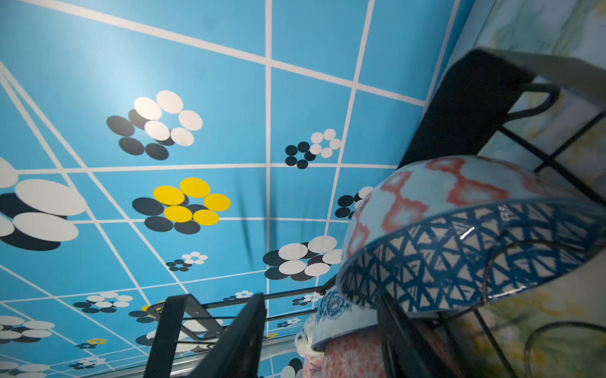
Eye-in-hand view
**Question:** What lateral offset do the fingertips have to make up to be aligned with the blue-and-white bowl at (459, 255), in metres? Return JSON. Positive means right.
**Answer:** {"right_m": 0.098}

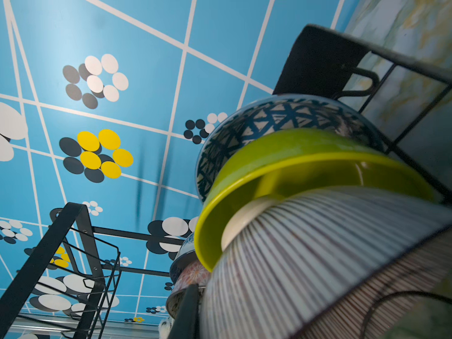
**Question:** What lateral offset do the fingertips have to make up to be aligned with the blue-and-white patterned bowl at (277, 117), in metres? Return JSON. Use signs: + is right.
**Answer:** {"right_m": 0.041}

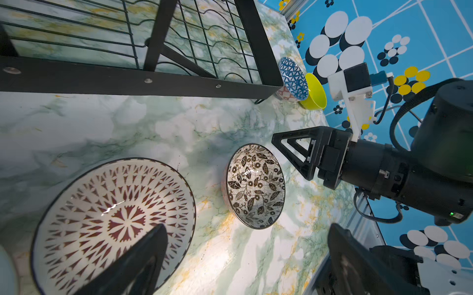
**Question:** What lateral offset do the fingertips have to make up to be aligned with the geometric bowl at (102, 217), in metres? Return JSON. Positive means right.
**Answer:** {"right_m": -0.147}

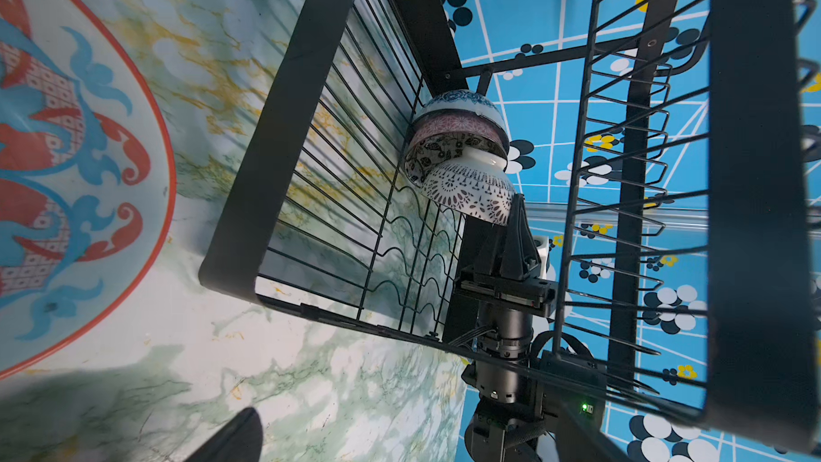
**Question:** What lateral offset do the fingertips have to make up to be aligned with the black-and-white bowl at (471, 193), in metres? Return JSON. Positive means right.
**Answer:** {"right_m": 0.069}

